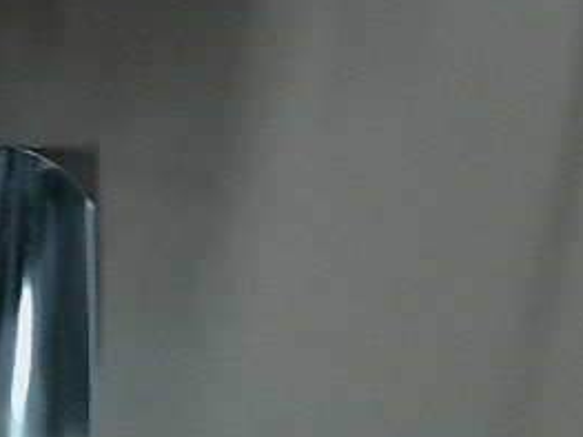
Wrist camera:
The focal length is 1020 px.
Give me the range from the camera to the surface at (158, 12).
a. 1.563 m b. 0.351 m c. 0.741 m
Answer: b
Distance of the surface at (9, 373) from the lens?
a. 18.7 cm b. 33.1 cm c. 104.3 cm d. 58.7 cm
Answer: b
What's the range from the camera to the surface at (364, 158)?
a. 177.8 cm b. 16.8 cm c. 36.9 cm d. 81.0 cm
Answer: c
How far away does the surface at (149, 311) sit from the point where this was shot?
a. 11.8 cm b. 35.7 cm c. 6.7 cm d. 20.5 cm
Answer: b
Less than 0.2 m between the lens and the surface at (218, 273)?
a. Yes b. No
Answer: b
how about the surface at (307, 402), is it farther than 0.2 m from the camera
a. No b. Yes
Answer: b
